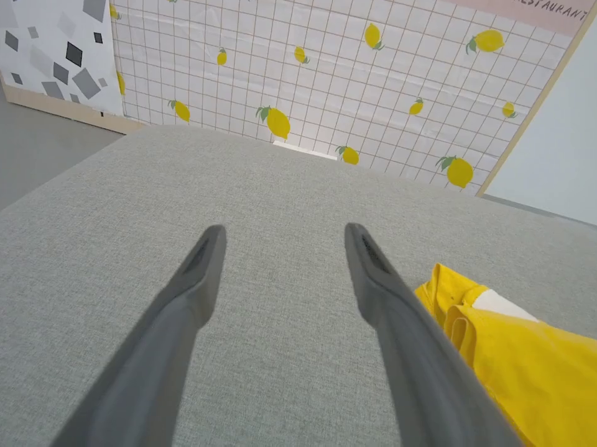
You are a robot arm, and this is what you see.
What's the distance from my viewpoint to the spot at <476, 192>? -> 993 mm
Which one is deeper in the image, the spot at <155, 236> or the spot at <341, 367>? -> the spot at <155, 236>
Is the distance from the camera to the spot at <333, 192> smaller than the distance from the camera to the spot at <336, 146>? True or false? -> true
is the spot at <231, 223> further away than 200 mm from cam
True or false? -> true
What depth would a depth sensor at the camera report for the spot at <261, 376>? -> 208 mm
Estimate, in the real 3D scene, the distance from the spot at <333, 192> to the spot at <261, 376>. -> 245 mm
